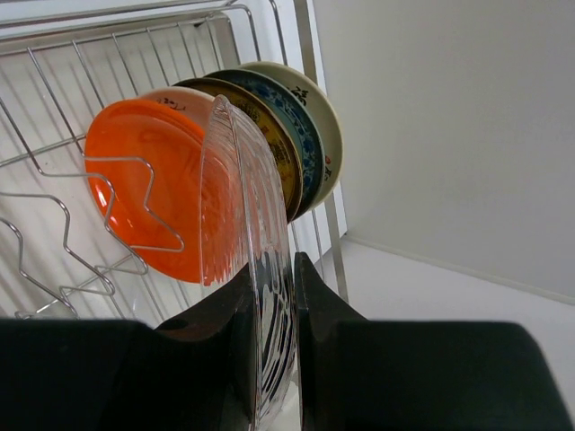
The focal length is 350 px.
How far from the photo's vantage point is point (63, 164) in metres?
0.287

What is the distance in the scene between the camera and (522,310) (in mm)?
504

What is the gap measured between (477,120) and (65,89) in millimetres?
447

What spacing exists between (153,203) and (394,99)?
1.208 feet

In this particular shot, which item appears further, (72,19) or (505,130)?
(505,130)

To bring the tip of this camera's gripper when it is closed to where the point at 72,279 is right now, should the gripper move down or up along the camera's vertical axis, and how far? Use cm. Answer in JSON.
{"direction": "down", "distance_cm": 4.0}

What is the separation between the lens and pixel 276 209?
141mm

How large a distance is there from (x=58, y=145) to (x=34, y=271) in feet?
0.346

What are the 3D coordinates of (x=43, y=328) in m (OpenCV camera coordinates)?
(-0.024, 0.011, 0.033)

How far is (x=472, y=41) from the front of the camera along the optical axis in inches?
15.92

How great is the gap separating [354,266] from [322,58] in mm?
362

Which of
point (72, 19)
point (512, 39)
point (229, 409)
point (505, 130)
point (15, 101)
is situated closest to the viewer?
point (229, 409)

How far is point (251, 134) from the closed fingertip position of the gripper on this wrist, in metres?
0.054

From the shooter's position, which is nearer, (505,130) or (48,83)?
(48,83)

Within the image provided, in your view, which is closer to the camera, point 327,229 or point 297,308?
point 297,308

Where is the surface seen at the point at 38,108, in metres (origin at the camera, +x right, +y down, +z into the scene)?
(-0.197, -0.080, 0.267)

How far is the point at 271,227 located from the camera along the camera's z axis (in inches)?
5.36

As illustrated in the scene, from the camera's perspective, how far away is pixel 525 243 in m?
0.488

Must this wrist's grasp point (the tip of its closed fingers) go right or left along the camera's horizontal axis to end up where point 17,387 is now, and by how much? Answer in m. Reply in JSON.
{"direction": "left", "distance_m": 0.018}

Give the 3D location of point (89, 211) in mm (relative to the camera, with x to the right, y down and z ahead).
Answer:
(-182, -1, 308)

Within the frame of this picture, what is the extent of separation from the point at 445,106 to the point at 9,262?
494 millimetres

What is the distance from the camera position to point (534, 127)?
1.341 feet

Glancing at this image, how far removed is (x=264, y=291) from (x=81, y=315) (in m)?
0.279

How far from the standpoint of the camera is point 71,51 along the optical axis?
274mm

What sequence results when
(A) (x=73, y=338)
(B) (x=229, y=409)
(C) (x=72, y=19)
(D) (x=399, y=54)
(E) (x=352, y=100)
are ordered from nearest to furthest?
1. (A) (x=73, y=338)
2. (B) (x=229, y=409)
3. (C) (x=72, y=19)
4. (D) (x=399, y=54)
5. (E) (x=352, y=100)

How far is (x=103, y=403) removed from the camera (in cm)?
3.1

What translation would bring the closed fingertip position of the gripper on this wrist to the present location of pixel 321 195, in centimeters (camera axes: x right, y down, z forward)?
(2.9, -3.5, 17.6)
